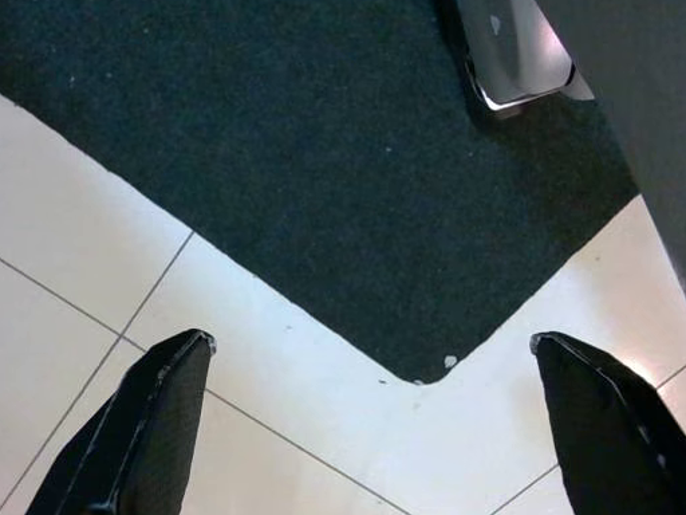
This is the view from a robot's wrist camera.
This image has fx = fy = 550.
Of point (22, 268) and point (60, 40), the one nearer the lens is point (60, 40).
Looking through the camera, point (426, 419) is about 29.9in away.
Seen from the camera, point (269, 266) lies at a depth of 25.8in.
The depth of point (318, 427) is 30.1in.
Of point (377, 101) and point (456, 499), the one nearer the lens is point (377, 101).
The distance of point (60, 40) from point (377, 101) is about 13.1in.
